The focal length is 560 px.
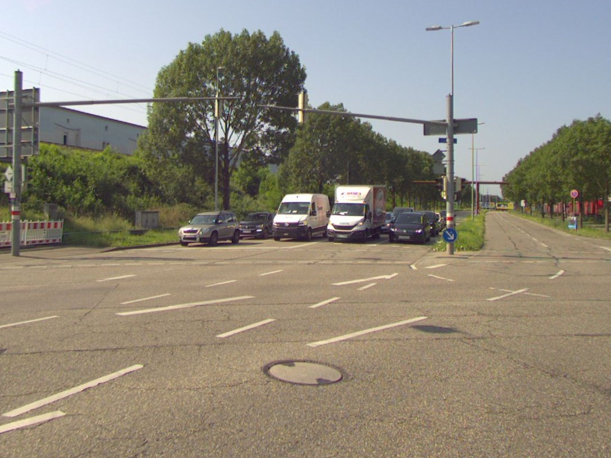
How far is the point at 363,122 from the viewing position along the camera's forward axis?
70.6 m

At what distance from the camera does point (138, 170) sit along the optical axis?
4011 cm

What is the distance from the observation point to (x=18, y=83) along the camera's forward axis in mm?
18238

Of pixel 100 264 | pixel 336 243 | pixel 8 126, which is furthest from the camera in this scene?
pixel 336 243

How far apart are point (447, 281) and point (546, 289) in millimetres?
2043

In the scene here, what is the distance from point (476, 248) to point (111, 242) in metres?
16.1

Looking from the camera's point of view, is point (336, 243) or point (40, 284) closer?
point (40, 284)

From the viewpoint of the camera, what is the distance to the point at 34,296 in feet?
31.2

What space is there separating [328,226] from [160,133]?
14864mm

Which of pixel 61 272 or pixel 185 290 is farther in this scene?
pixel 61 272

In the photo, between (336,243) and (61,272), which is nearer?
(61,272)

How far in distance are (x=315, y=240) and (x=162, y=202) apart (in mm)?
14801

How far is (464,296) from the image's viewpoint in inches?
435

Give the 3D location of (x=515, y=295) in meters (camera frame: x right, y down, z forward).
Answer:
(4.09, 1.25, 11.82)

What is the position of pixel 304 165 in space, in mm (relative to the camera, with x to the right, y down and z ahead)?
(-164, -6592, 59878)

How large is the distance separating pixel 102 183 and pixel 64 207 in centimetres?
397

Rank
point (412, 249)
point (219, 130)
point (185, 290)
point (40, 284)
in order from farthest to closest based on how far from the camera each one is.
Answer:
point (219, 130), point (412, 249), point (40, 284), point (185, 290)

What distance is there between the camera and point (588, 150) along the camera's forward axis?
45.7 meters

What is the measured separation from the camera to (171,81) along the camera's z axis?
1421 inches

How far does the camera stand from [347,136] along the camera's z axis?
59316mm

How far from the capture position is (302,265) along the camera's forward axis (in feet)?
54.8

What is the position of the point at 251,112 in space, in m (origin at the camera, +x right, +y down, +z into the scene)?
(-4.12, -8.36, 41.21)

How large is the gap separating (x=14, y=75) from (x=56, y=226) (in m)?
6.94
